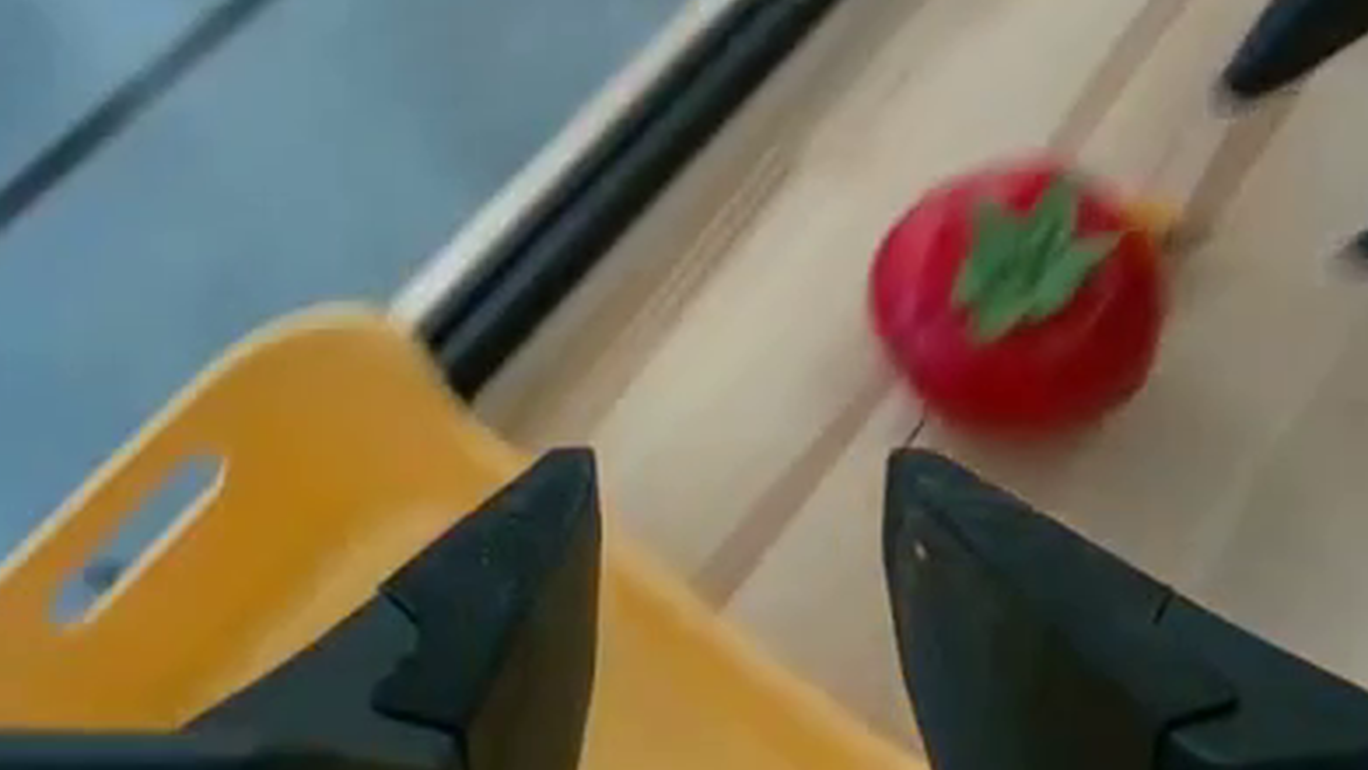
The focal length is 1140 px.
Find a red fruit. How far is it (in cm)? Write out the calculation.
Pixel: (1012, 271)
Endpoints: (872, 295), (1163, 295)
Span in the image = 1163 - 872 = 291 px
Real span ≈ 6.5 cm
Depth = focal length × real span / span in the image = 1140 × 6.5 / 291 = 25.5 cm
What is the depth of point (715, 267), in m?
0.338
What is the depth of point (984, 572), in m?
0.080
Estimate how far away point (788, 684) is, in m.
0.218
